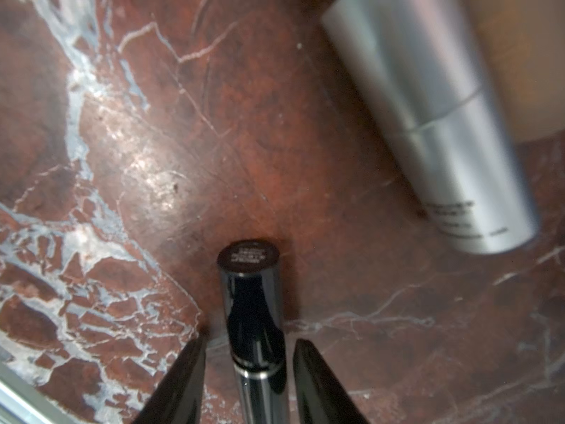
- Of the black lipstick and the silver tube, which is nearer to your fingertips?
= black lipstick
